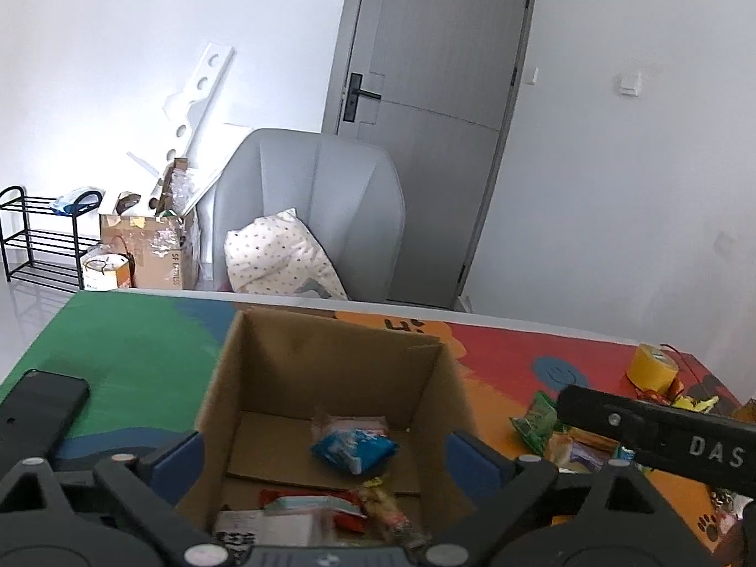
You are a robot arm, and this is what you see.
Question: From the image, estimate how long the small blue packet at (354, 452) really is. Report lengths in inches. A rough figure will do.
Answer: Around 2 inches long.

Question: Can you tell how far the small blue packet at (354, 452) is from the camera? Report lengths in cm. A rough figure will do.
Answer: About 28 centimetres.

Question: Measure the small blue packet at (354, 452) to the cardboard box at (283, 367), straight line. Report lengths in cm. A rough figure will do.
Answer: Estimated: 8 centimetres.

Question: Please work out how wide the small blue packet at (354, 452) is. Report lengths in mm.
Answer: 32 millimetres

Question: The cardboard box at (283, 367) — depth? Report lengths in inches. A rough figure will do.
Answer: About 12 inches from the camera.

